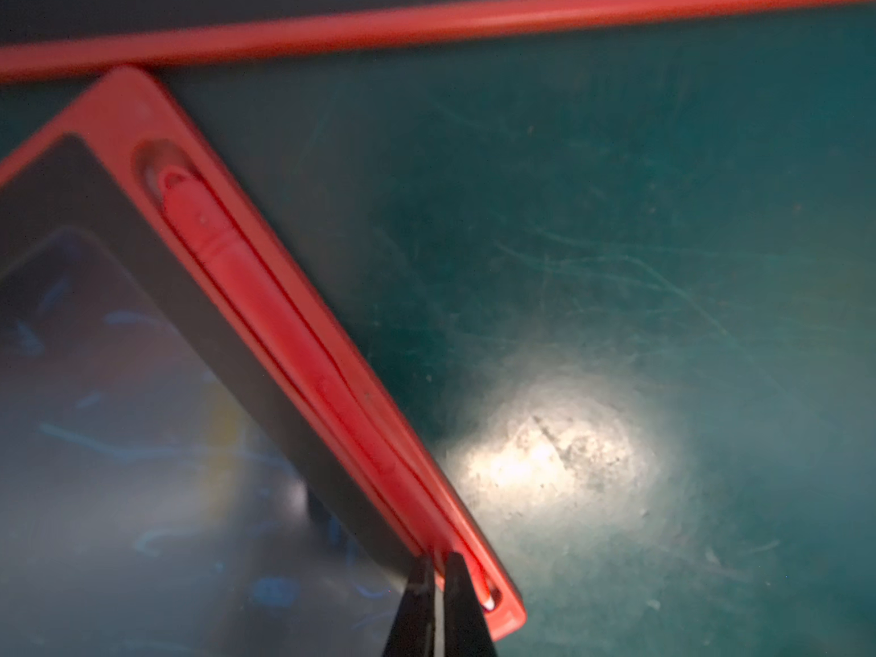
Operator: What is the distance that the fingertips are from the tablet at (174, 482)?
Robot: 2.5 in
